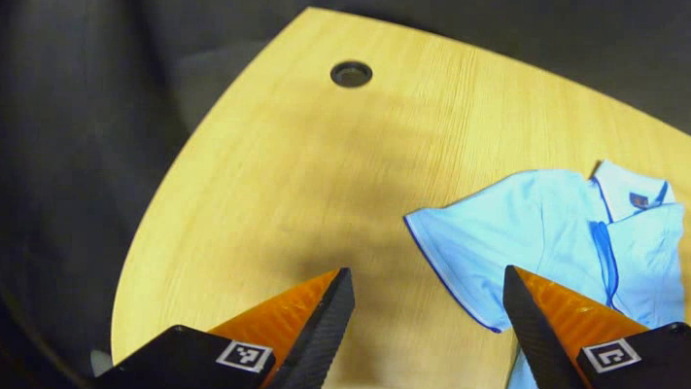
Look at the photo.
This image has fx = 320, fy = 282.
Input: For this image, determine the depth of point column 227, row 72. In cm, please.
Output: 51.0
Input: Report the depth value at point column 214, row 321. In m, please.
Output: 0.261
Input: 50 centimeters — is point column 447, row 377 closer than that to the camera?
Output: Yes.
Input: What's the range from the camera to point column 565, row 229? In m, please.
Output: 0.273
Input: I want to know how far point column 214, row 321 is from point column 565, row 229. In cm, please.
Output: 37.6
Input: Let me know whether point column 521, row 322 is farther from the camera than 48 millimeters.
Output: Yes.
